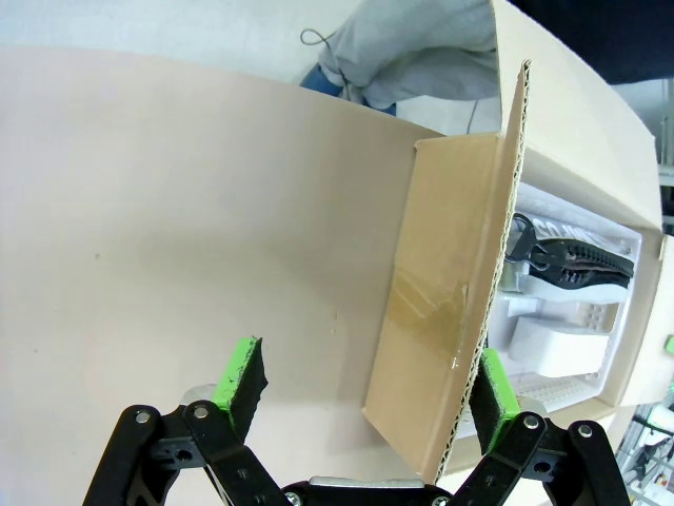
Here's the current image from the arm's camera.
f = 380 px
Which is nearer to us in this shot, pixel (x=88, y=33) or pixel (x=268, y=300)?
Options: pixel (x=88, y=33) | pixel (x=268, y=300)

pixel (x=268, y=300)

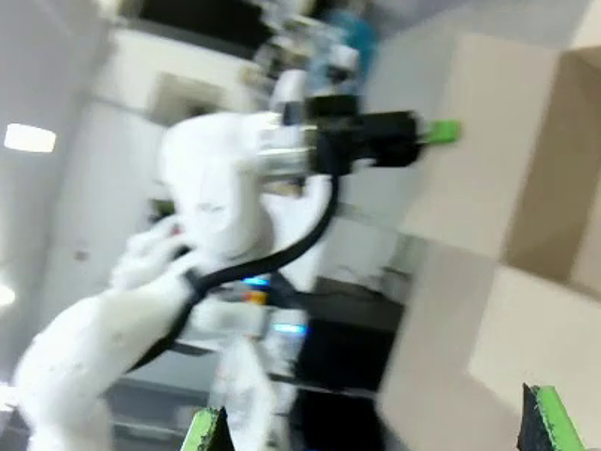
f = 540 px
Which is nearer to us in this shot, pixel (x=46, y=55) or pixel (x=536, y=39)?
Options: pixel (x=536, y=39) | pixel (x=46, y=55)

pixel (x=536, y=39)

